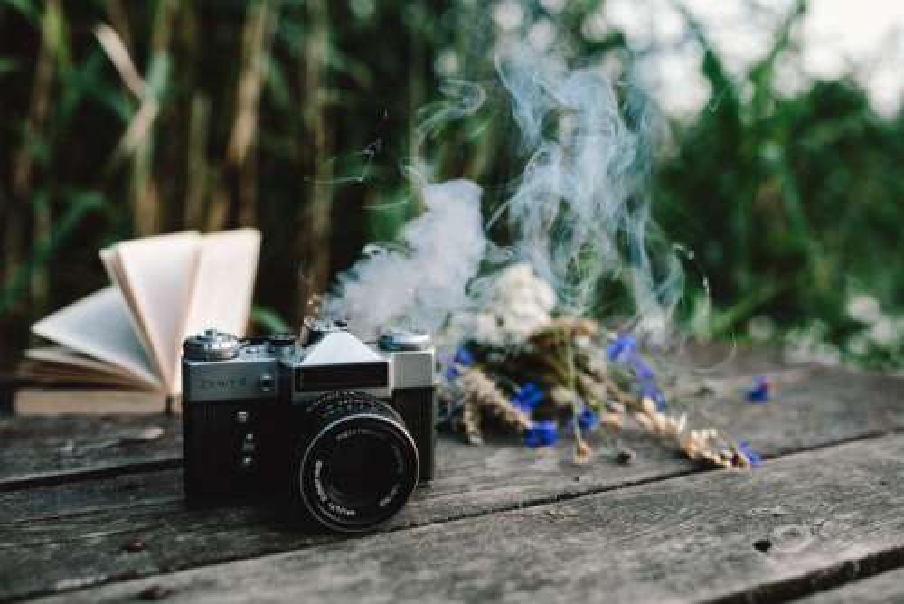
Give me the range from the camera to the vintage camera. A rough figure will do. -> 24in
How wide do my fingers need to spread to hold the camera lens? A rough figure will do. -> 2in
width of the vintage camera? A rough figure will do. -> 5in
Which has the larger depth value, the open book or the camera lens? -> the open book
